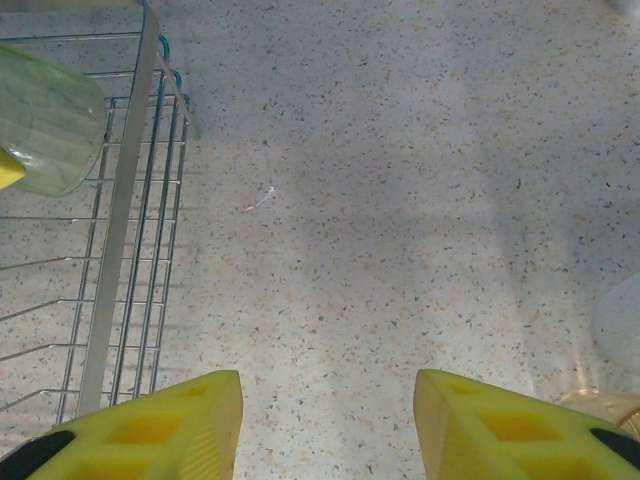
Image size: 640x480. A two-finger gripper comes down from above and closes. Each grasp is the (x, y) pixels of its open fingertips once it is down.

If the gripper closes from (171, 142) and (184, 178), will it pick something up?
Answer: No

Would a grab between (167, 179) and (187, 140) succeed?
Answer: No

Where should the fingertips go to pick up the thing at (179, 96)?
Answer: [[149, 225], [187, 226]]

